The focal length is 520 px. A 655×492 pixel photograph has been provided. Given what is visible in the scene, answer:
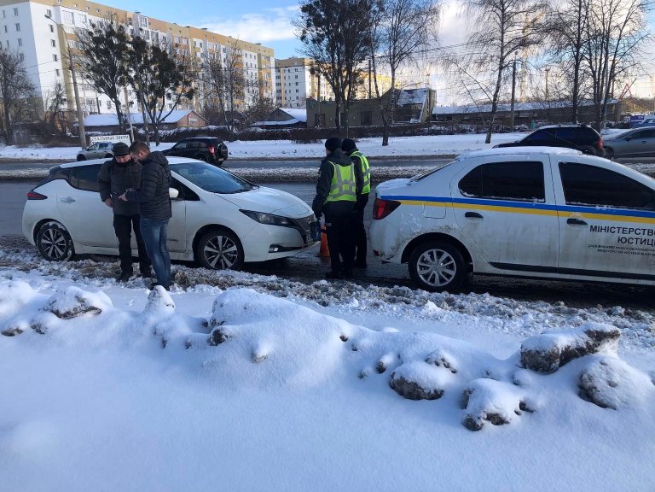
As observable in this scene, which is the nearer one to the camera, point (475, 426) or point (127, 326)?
point (475, 426)

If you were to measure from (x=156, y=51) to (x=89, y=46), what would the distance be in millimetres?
5211

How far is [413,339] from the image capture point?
332 centimetres

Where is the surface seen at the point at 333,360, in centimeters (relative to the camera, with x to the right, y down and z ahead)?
(3, 71, 324)

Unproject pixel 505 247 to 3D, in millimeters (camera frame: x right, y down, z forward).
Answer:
(1960, 14, 5785)

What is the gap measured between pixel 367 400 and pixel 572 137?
702 inches

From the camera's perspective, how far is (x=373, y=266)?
759 centimetres

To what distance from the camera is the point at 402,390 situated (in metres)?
3.00

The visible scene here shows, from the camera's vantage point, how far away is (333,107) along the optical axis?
207ft

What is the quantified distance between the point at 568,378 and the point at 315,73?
117ft

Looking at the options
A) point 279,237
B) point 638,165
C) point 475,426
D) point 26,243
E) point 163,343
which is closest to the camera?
point 475,426

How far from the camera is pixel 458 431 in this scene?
2.71m

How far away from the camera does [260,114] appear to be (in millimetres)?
71438

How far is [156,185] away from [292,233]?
2055 millimetres

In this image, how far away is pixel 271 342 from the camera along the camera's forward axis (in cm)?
328

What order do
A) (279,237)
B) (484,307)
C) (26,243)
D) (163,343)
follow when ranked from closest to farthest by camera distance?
(163,343) → (484,307) → (279,237) → (26,243)

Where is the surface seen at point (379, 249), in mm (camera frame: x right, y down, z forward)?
(616, 46, 6266)

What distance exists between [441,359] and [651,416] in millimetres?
1105

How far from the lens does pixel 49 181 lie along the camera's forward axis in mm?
7879

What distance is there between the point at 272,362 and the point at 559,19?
1196 inches

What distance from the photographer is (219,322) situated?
12.1 feet

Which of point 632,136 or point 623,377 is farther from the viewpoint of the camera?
point 632,136

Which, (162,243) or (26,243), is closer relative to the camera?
(162,243)
